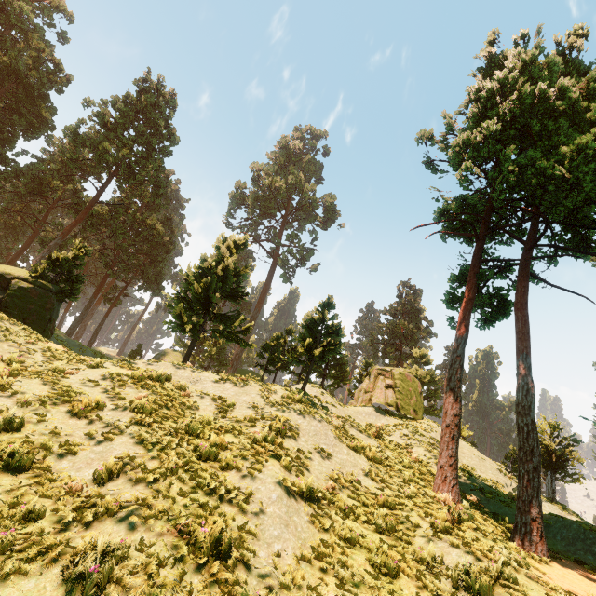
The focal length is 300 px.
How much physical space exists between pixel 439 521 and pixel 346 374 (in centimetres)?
2692

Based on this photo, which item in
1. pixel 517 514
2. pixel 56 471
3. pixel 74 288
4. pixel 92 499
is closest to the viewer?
pixel 92 499

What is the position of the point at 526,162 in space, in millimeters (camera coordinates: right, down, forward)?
(9752, -5780, 12711)

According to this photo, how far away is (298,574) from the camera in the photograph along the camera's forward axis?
543 centimetres

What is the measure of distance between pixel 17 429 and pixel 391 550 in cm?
916

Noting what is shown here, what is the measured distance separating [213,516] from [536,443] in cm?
1012

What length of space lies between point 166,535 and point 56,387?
6.74 metres

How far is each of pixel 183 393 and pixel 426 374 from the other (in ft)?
112

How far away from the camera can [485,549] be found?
7.03m

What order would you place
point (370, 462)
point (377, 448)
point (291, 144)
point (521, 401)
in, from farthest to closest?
point (291, 144)
point (377, 448)
point (370, 462)
point (521, 401)

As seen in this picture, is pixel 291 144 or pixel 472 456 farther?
pixel 291 144

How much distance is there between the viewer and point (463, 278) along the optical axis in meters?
15.3

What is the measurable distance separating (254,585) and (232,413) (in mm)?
7077

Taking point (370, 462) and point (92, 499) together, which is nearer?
point (92, 499)

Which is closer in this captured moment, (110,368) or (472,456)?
(110,368)

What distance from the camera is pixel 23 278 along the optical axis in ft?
54.6

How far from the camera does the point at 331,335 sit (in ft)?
59.5

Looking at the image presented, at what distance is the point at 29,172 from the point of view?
36.8 meters

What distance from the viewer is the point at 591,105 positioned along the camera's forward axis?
41.0 ft

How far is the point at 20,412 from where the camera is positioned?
25.0ft

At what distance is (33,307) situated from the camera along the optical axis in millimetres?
16891

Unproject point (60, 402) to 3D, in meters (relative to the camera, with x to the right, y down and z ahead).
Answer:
(-6.87, 3.03, 8.61)

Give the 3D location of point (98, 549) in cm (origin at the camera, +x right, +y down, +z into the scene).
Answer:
(-290, 366, 433)
